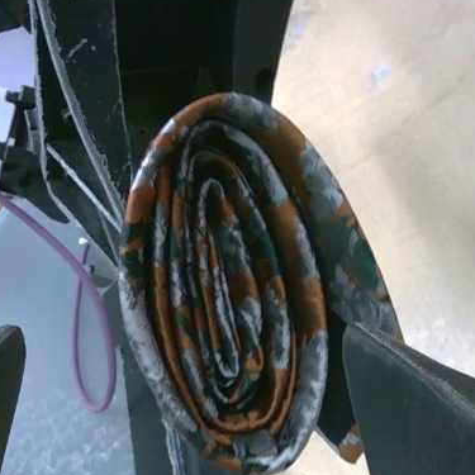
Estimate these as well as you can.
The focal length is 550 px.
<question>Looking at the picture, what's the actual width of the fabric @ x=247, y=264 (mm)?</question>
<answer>71mm.</answer>
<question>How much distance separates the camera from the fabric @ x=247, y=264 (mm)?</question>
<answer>171mm.</answer>
